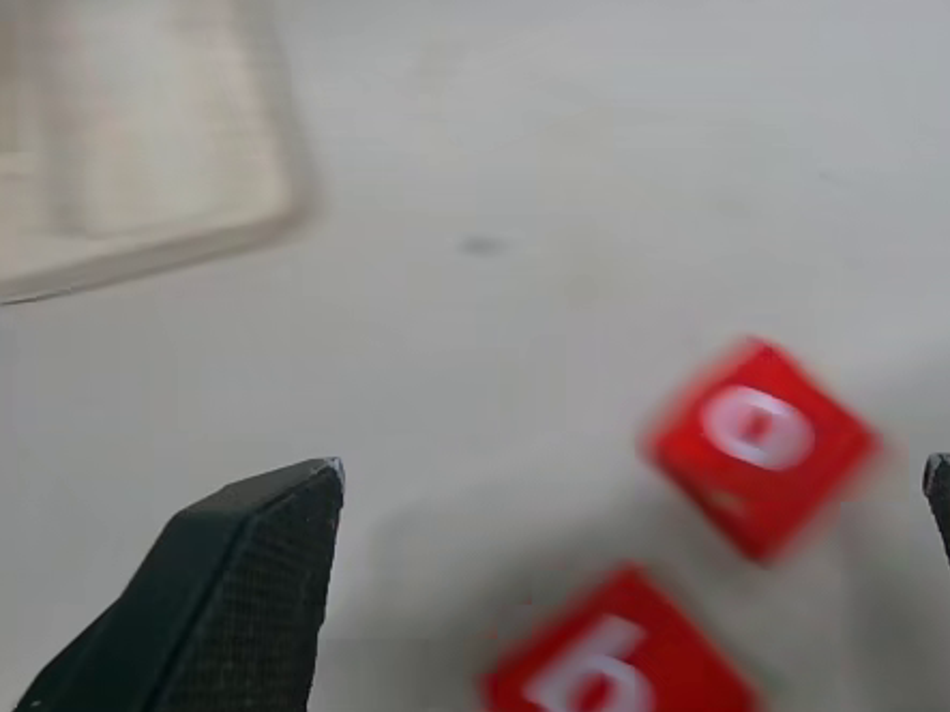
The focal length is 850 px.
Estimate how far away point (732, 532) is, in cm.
14.0
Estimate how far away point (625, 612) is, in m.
0.127
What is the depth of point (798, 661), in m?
0.130
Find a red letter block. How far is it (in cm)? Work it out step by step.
Location: (760, 447)
Opposite edges: (699, 384), (820, 506)
Size in the image = √((820 − 699)² + (506 − 384)²) = 172 px
Real size ≈ 2.9 cm
Distance = focal length × real size ÷ size in the image = 850 × 2.9 ÷ 172 = 14.3 cm
